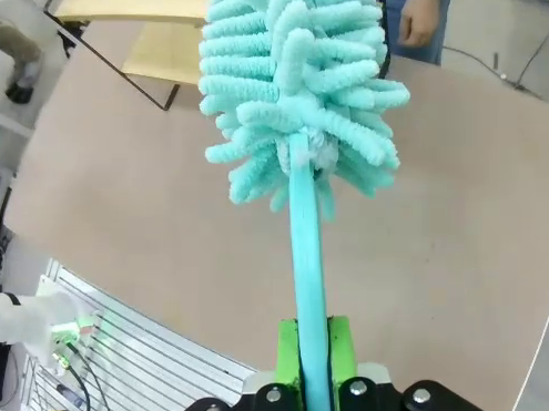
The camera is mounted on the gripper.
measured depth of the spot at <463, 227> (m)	0.574
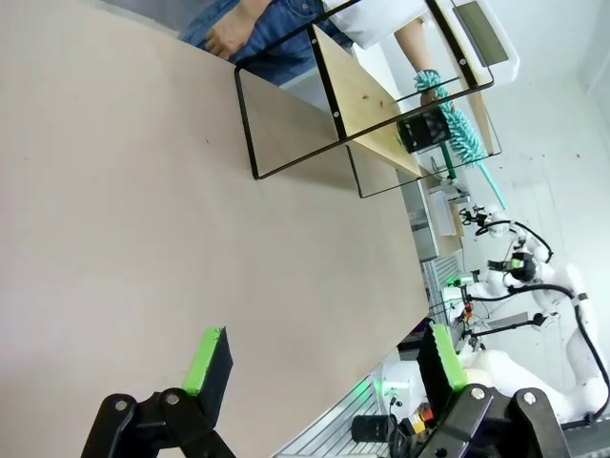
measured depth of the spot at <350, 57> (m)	0.538
